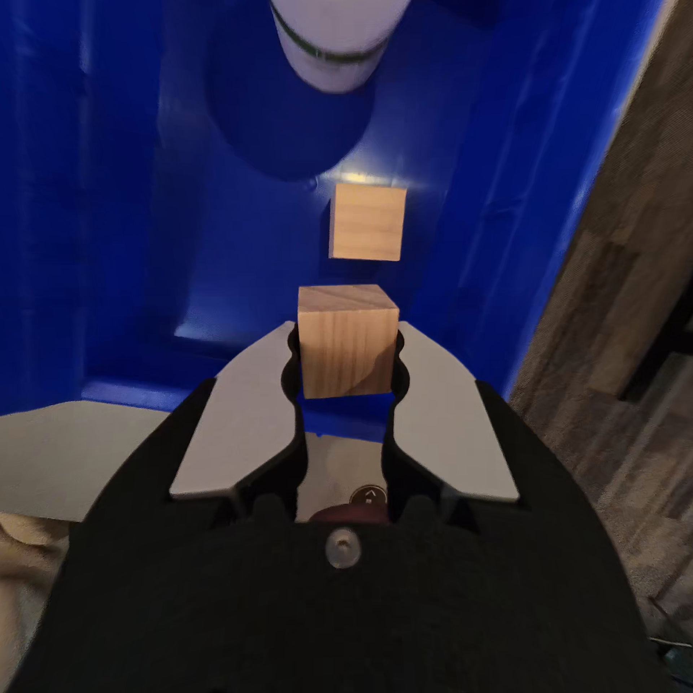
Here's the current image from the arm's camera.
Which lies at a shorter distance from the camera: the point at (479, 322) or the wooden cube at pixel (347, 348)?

the wooden cube at pixel (347, 348)

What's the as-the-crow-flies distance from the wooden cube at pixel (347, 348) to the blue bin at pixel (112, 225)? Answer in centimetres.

14.5 cm

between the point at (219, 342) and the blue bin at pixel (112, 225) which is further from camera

the point at (219, 342)

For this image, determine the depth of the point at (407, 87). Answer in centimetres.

18.0 cm

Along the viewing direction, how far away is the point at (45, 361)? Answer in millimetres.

133 mm

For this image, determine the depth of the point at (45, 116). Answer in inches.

4.4 in

